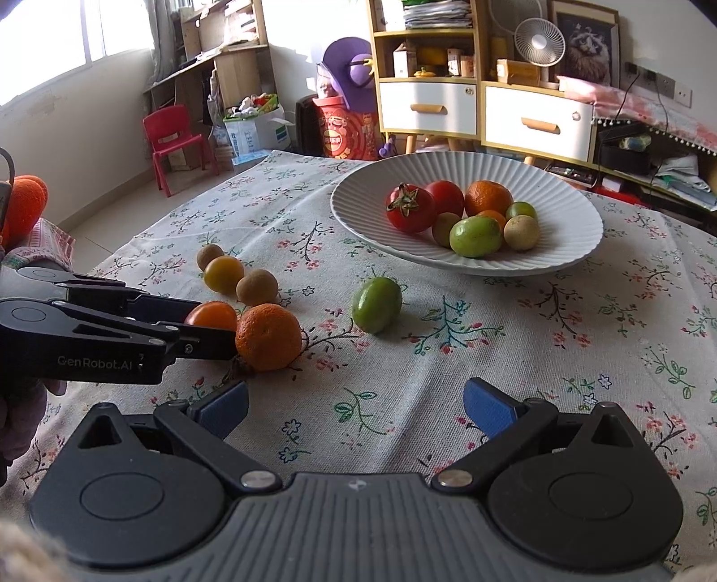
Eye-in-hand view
Distance (the floral cloth at (623, 326), the white ribbed plate at (571, 225)) (cm) ... 8
depth at the tan round fruit at (257, 288) (cm) ... 21
the green fruit at (379, 300) width (real) (cm) ... 3
spatial distance the tan round fruit at (257, 288) to the green fruit at (379, 300) (cm) ... 8
range to the floral cloth at (623, 326) (cm) ... 16
